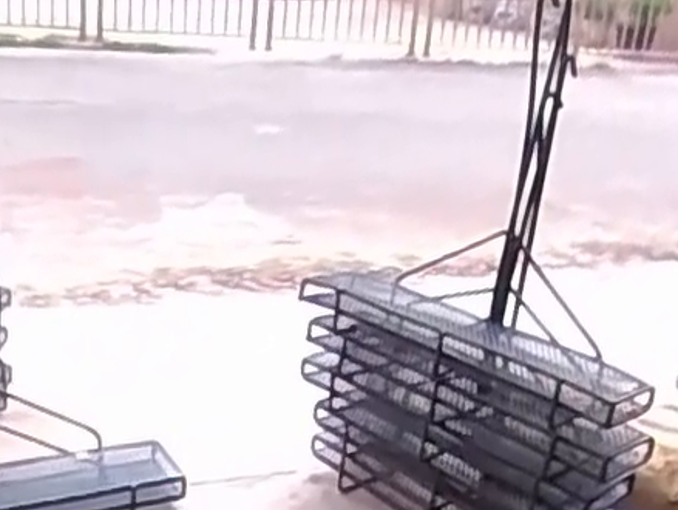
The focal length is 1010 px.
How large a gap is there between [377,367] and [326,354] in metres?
0.098

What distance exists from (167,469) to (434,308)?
1.797ft

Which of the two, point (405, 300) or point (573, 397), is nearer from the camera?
point (573, 397)

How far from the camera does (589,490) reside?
1571 millimetres

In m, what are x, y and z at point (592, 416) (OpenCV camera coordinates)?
(0.399, 0.255, 1.614)

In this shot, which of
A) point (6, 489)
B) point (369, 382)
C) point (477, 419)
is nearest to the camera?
point (6, 489)

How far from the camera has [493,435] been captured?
5.671 feet

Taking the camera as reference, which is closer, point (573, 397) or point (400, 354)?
point (573, 397)

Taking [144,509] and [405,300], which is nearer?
[144,509]

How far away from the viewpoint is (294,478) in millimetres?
2007

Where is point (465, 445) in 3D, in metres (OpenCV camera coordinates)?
(0.218, 0.330, 1.757)

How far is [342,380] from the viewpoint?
6.325ft

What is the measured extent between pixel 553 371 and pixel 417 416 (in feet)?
1.367

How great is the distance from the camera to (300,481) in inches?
78.74

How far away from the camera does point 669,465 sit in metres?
1.711

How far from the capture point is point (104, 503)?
1.582 m

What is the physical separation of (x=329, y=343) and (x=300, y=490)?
311mm

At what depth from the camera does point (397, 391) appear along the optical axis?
1939 millimetres

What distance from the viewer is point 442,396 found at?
170.5 centimetres

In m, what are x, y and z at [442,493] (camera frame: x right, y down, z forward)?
(0.180, 0.416, 1.772)

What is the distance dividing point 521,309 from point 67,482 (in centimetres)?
80.2

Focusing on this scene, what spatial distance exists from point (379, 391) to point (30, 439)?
0.648 meters

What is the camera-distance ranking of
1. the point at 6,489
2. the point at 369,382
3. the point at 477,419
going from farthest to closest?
the point at 369,382 → the point at 477,419 → the point at 6,489
